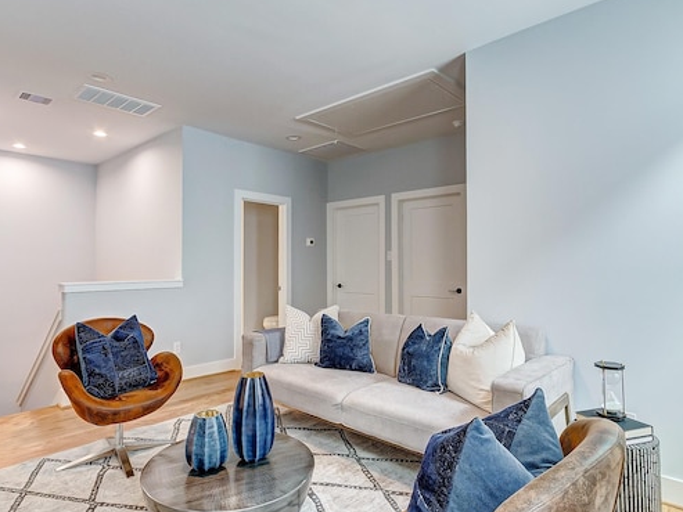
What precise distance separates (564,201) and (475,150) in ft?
2.25

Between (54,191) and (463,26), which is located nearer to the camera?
(463,26)

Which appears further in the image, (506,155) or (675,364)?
(506,155)

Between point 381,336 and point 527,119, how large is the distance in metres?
1.78

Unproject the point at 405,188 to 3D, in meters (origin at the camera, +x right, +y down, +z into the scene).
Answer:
(0.75, -0.81, 5.13)

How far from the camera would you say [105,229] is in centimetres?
569

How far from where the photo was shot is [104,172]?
5.78 m

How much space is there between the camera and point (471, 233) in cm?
304

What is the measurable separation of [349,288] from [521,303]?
3.04m

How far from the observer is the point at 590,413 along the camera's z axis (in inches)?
76.1

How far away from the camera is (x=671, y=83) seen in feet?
7.56

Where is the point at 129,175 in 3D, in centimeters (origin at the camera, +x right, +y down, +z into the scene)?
(-270, -103, 526)

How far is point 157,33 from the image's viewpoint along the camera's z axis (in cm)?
263

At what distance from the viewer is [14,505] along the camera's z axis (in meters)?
2.08

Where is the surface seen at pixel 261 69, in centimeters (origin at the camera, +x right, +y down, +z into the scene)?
(-61, -142, 318)

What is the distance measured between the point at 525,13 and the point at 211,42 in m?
1.97

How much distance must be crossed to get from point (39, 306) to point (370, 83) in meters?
5.06

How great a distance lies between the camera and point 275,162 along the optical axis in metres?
5.33

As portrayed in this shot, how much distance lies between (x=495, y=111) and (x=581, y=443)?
91.7 inches

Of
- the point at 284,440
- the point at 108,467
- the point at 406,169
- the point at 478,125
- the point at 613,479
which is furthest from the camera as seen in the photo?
the point at 406,169

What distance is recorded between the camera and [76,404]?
2304 mm

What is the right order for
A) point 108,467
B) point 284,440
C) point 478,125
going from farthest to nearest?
point 478,125
point 108,467
point 284,440

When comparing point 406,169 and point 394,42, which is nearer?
point 394,42
